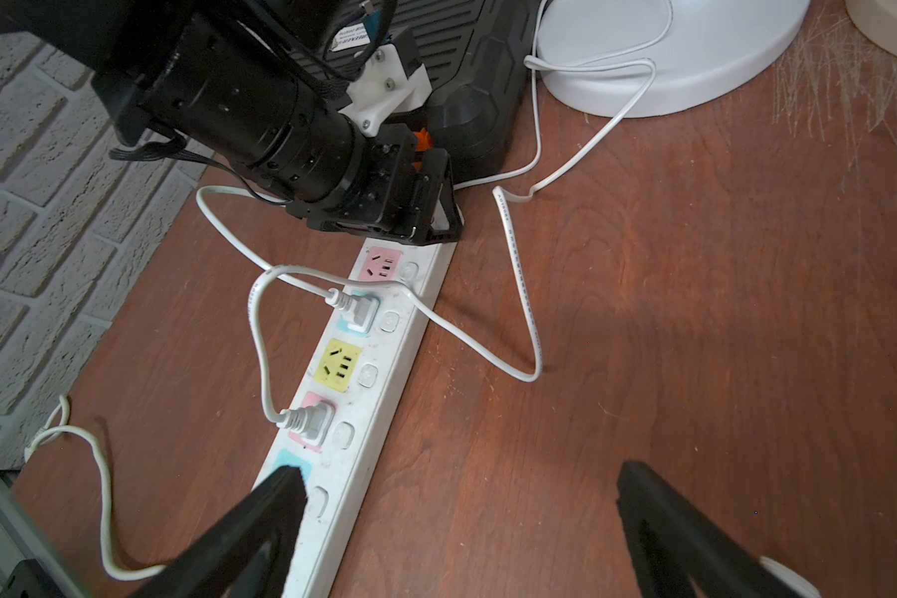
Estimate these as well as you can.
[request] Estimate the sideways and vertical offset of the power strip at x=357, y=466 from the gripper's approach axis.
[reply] Left: 76 mm, down: 113 mm
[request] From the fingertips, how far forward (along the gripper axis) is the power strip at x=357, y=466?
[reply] 94 mm
